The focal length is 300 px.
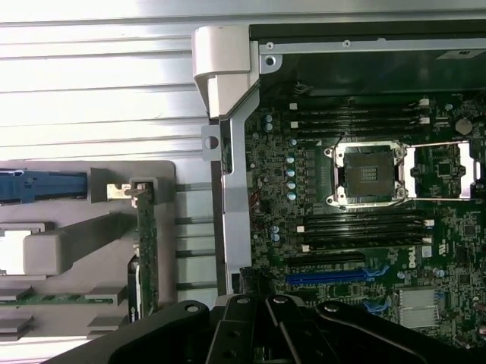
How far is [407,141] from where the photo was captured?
0.34 meters

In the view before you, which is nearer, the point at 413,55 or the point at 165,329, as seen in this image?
the point at 165,329

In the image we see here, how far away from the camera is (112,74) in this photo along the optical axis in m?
0.35

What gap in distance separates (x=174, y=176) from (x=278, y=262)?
0.517 ft

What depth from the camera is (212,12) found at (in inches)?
13.79

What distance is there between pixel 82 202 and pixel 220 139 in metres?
0.23

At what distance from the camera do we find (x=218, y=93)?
19.0 cm

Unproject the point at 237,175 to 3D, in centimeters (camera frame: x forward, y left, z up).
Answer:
(20.4, 0.3, 0.7)

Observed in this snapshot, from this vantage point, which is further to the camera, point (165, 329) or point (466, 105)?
point (466, 105)

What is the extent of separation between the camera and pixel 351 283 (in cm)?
34.9

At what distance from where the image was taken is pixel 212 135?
0.667 ft

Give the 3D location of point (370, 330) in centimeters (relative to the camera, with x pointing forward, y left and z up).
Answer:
(8.8, -3.8, -4.3)

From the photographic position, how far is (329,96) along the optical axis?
1.099 feet

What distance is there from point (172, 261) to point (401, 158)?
0.964 ft

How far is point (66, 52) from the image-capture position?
34.9 cm

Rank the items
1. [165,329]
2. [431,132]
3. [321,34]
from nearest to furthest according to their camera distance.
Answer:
[165,329], [321,34], [431,132]

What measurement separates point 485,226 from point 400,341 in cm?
36.6

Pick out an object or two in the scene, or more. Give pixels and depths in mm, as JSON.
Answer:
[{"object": "motherboard", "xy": [357, 227], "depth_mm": 345}, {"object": "gpu", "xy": [146, 253], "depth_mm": 289}]
